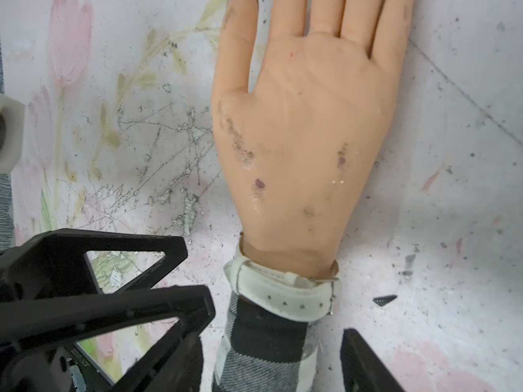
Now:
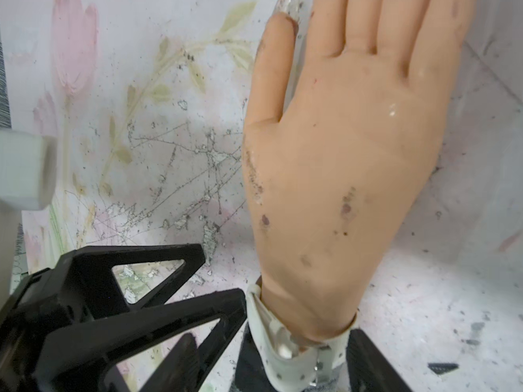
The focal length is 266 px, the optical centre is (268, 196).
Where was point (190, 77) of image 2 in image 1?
[173, 63]
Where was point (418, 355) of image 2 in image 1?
[365, 291]
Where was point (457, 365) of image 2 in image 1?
[396, 296]
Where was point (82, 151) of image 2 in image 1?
[74, 139]
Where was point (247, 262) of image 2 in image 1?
[223, 227]
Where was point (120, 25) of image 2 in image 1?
[113, 19]
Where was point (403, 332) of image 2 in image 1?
[353, 273]
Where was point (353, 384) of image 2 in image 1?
on the gripper
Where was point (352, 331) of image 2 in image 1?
on the gripper
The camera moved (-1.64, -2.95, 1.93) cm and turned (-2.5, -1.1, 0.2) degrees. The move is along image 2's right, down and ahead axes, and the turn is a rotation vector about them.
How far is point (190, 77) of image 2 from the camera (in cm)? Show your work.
Same point in image 1: (173, 63)
Lens distortion: small, but non-square pixels can throw off triangulation
Depth by eye ≈ 19.3 cm
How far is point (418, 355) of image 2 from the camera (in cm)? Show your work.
Same point in image 1: (365, 291)
Lens distortion: small, but non-square pixels can throw off triangulation
Depth by eye ≈ 13.0 cm
